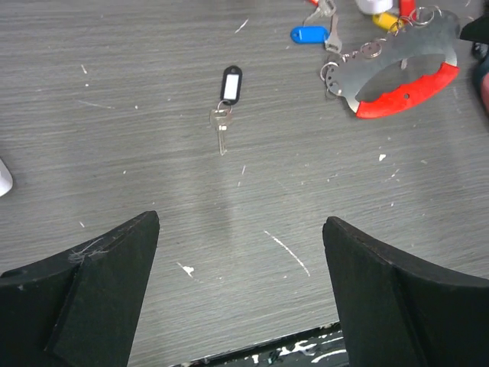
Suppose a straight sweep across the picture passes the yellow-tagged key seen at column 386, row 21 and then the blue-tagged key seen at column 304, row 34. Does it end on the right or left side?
left

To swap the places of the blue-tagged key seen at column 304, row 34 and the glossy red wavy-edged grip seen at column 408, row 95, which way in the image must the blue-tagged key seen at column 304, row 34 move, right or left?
right

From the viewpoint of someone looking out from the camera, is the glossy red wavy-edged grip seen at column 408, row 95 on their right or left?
right

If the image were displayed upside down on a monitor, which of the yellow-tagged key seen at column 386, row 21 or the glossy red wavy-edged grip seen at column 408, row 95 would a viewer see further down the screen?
the yellow-tagged key

